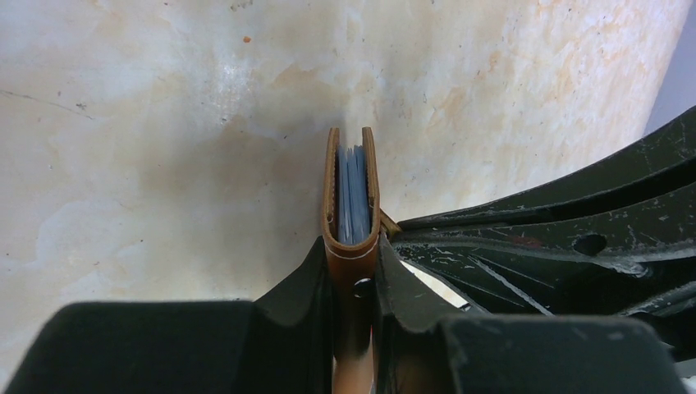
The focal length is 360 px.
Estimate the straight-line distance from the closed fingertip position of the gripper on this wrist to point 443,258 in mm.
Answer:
39

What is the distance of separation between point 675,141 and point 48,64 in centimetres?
18.9

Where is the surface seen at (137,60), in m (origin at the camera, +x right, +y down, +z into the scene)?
(-0.068, -0.043, 0.111)

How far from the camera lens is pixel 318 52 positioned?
0.495ft

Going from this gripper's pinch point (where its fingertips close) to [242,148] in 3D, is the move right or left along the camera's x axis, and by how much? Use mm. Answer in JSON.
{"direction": "left", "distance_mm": 45}

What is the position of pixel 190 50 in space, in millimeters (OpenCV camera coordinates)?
(-56, -50, 119)

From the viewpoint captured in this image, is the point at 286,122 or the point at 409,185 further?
the point at 409,185

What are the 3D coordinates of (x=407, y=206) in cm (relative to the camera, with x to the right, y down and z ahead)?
(3.4, 0.6, 22.6)

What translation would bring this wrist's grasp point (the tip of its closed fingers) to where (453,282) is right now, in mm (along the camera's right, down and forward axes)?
(45, 20, 12)

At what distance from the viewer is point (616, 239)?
0.109 m

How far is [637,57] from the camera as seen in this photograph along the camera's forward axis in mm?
437

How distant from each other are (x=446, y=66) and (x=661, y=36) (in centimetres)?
47.5

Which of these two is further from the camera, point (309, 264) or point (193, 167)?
point (193, 167)

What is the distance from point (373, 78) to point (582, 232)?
0.113 m

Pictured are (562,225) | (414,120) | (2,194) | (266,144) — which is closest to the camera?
(2,194)

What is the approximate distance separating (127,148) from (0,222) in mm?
39

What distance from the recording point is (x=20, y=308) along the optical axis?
11.1 cm

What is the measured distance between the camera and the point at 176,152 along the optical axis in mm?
127

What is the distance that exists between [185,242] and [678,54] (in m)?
0.758

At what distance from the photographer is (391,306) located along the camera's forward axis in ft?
0.252

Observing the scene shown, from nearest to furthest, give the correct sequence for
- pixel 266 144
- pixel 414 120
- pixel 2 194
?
pixel 2 194 < pixel 266 144 < pixel 414 120

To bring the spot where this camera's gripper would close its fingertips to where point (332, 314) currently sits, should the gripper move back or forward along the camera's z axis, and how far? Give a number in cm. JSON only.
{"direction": "back", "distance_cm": 4.0}

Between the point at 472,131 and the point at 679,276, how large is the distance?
6.30 inches

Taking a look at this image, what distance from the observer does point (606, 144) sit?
1.540 ft

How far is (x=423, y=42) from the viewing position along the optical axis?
190 millimetres

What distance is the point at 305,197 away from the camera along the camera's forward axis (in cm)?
17.1
